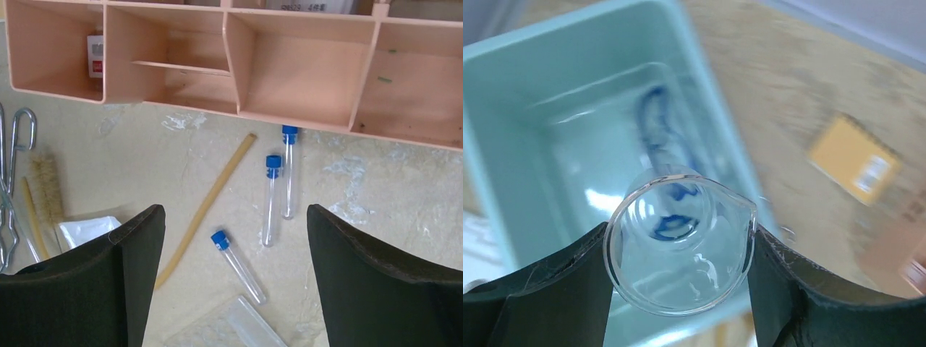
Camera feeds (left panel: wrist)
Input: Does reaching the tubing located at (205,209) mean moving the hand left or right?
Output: Left
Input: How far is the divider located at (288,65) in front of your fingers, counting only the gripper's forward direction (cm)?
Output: About 12 cm
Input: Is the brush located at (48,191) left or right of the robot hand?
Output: Left
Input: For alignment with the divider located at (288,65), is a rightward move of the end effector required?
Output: Yes
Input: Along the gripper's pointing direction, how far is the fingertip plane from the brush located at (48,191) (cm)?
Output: About 12 cm
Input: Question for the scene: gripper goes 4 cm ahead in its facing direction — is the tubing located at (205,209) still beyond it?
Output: Yes
